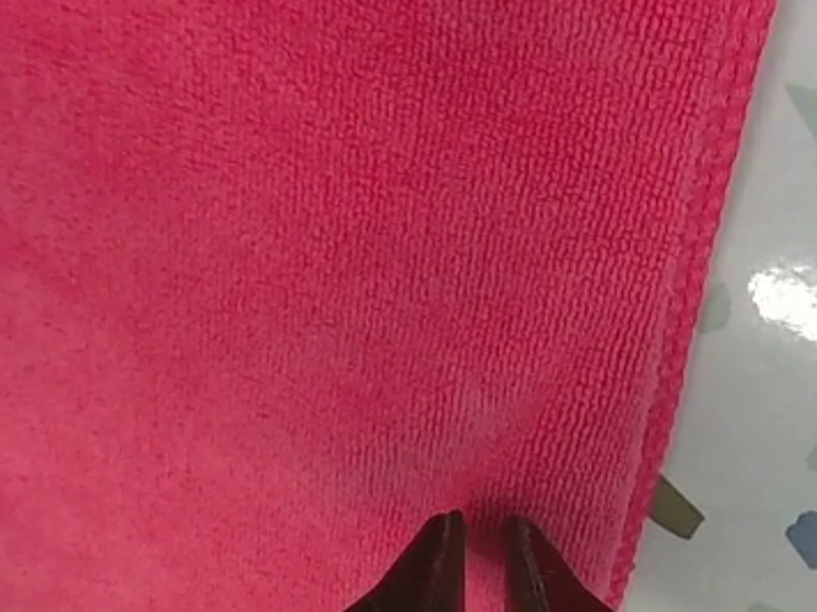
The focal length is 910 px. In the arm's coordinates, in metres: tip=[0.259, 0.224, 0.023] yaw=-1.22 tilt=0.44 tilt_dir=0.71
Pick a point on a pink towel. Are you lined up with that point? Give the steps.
Pink towel: pixel (212, 224)
Going straight down, the gripper lands at: (492, 502)
Gap right in the picture ≈ -0.044 m
Gap up in the picture ≈ 0.048 m
Picture right, in the arm's axes = (cos(yaw), sin(yaw)) = (cos(-1.22), sin(-1.22)) = (0.344, -0.939)
Picture up, in the arm's axes = (-sin(yaw), cos(yaw)) = (0.939, 0.344)
Move = gap right · picture right + gap up · picture up = -0.044 · (0.344, -0.939) + 0.048 · (0.939, 0.344) = (0.030, 0.058) m
Target = tip + move = (0.259, 0.224) + (0.030, 0.058) = (0.289, 0.282) m
Length of the move = √(0.030² + 0.058²) = 0.065 m
Lined up (within 0.02 m)? 0.065 ≥ 0.02, so no
